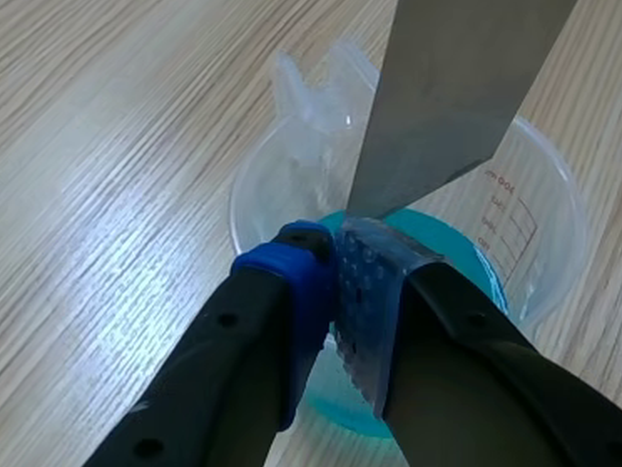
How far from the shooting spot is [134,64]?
0.319 m

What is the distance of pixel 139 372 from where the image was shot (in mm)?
237

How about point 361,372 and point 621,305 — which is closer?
point 361,372

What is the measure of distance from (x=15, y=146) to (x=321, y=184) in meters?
0.151

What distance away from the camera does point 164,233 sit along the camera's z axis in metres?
0.270

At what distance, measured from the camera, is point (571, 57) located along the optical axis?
0.339 m

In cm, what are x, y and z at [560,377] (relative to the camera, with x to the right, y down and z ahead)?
(2.9, 1.6, 7.7)

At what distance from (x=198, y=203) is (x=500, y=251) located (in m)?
0.128

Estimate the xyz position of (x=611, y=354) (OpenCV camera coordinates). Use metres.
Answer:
(0.113, 0.045, 0.253)

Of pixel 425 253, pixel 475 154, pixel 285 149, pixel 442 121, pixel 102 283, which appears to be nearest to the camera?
pixel 425 253

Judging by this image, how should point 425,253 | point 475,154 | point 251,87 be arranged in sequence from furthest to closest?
point 251,87 > point 475,154 > point 425,253

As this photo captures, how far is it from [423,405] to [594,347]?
185 mm

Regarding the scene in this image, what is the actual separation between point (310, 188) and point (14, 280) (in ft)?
0.411

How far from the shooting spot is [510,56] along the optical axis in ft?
0.416

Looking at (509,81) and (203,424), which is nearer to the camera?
(203,424)

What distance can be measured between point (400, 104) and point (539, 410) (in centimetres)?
6.2

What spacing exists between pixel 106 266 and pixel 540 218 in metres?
0.164

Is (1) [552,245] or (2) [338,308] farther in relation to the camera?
(1) [552,245]

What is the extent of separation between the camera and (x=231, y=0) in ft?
1.143

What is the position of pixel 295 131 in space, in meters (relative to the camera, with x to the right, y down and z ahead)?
(-0.005, -0.032, 0.206)

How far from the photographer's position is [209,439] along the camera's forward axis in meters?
0.067

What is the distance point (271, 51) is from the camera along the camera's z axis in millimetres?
329

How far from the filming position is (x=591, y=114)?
319mm
